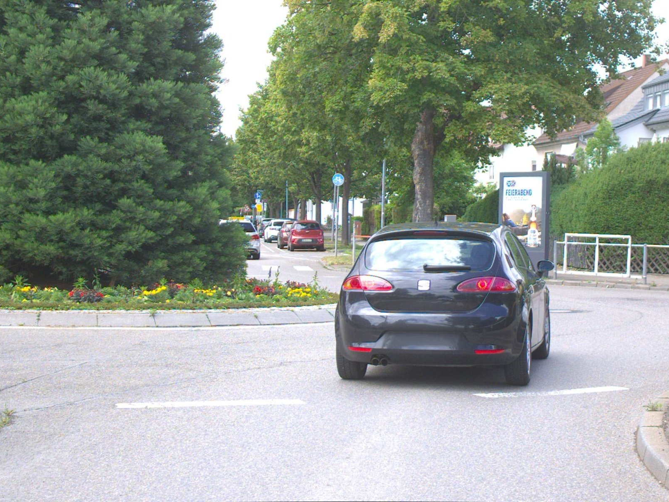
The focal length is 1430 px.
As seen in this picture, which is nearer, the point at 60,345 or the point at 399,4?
the point at 60,345

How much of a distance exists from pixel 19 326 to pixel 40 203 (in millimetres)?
3343

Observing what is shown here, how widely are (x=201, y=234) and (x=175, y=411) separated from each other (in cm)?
1201

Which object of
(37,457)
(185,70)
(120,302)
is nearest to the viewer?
(37,457)

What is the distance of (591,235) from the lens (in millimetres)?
33828

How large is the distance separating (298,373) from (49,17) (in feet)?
35.8

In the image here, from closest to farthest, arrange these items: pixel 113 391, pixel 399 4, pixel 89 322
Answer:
pixel 113 391, pixel 89 322, pixel 399 4

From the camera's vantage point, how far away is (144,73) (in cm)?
2271

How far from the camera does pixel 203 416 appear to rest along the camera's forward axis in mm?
10747

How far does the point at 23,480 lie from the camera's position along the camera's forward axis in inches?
324

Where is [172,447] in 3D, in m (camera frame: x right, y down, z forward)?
(-1.07, 1.29, 9.46)

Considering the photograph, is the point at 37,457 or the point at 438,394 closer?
the point at 37,457

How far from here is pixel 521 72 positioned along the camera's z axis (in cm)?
4448

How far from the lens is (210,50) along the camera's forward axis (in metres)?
24.7

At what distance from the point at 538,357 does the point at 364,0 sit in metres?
31.8

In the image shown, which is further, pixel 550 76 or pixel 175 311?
pixel 550 76

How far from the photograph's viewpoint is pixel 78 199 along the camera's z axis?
2245cm

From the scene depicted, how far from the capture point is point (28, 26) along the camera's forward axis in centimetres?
2281

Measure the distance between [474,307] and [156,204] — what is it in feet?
37.4

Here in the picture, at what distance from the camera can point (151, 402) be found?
11444 millimetres

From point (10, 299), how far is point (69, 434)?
1093 centimetres

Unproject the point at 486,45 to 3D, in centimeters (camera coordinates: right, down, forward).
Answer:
(467, -627, 4395)

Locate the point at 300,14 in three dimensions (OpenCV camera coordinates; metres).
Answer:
(-1.05, -7.14, 43.47)
